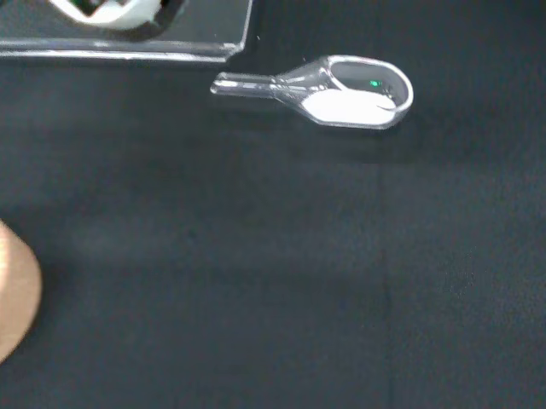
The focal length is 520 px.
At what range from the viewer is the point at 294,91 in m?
0.281

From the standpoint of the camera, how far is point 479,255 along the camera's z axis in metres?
0.233

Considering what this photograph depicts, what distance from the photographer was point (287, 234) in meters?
0.243

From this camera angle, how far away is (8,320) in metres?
0.220

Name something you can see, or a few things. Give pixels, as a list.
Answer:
- small clear scoop-shaped weighing funnel (341, 95)

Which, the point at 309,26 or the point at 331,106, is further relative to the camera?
the point at 309,26

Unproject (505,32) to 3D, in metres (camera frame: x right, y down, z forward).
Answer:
(0.136, -0.103, 0.312)

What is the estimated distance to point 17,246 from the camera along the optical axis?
0.234 metres

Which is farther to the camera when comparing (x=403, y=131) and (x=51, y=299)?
(x=403, y=131)

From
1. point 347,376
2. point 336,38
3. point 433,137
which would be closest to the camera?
point 347,376

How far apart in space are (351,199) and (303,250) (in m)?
0.036

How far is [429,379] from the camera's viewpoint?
0.698 feet

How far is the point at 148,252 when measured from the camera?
24.7 cm

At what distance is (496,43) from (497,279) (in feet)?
0.503

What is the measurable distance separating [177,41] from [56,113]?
8.3 cm

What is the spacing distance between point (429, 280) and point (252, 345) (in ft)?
0.267

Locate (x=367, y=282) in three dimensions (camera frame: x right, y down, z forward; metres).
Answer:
(0.040, 0.034, 0.229)

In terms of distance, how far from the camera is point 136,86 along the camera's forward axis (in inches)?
11.94
